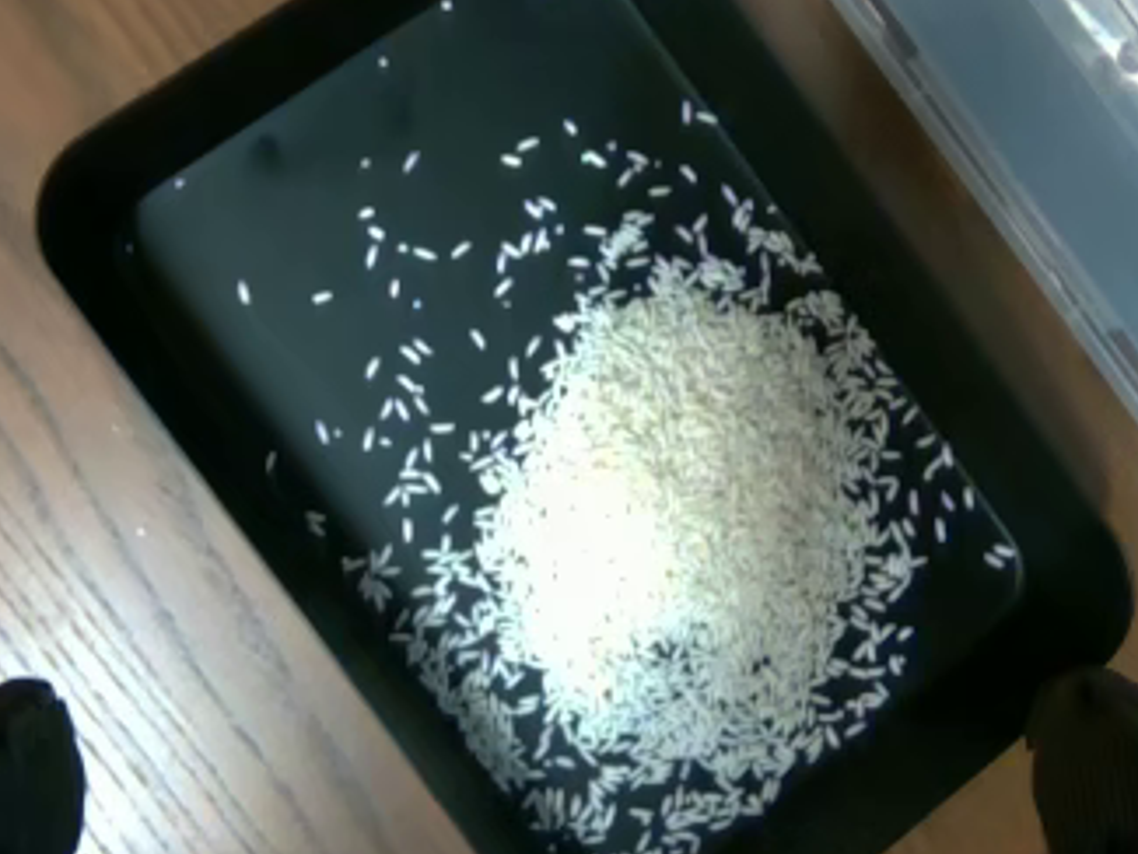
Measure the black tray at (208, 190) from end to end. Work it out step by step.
Physical size ≈ 28.7 cm
Edge pixels: (298, 2), (894, 836)
Size in pixels = sqrt((894 - 298)^2 + (836 - 2)^2) = 1025 px
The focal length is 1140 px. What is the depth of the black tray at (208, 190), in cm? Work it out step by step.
Distance = focal length * physical size / size in pixels = 1140 * 28.7 / 1025 = 31.9 cm
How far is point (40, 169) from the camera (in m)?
0.316
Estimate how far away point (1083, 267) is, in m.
0.346
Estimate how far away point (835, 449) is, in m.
0.339
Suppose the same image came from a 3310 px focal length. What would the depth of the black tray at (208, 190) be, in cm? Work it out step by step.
Distance = focal length * physical size / size in pixels = 3310 * 28.7 / 1025 = 92.7 cm
